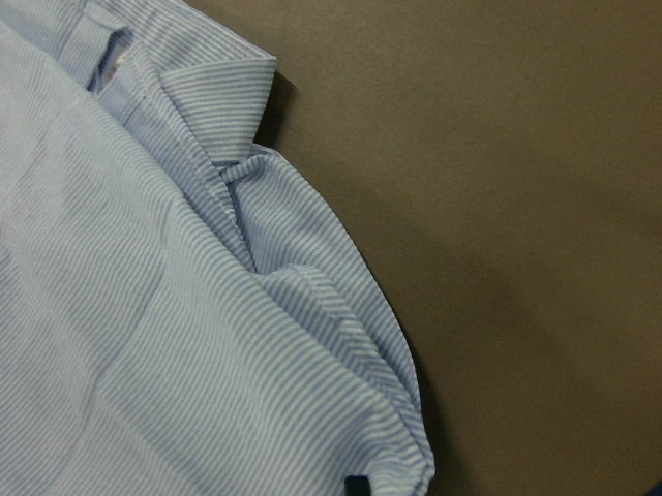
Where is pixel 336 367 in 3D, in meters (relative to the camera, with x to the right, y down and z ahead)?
(0.001, 0.040, 0.156)

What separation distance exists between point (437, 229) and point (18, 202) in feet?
0.691

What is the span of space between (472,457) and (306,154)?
0.135 metres

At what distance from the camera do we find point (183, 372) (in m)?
0.195

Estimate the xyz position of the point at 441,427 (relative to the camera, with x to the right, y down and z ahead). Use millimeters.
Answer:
(40, 66, 175)

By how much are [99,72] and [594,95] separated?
0.232m

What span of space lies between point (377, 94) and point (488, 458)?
14.6 cm

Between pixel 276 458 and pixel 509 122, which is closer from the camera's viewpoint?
pixel 276 458

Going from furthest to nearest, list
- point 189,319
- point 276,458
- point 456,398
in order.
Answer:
point 189,319 > point 456,398 > point 276,458

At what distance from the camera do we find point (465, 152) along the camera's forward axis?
18.4 centimetres

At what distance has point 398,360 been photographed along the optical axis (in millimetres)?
177

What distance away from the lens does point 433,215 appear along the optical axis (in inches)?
7.29

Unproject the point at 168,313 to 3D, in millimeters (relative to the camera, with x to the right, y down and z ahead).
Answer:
(-69, 28, 201)

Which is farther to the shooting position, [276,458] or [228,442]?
[228,442]

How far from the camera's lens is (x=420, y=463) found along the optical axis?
0.152m

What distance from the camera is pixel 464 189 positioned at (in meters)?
0.182

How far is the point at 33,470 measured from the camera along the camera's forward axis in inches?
8.71

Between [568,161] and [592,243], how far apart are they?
0.030m

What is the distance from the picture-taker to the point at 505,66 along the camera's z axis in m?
0.183

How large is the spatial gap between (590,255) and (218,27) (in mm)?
188

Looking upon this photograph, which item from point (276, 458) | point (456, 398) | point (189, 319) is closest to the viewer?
point (276, 458)

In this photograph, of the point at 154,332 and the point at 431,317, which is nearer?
the point at 431,317

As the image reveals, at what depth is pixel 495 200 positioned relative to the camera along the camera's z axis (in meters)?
0.178
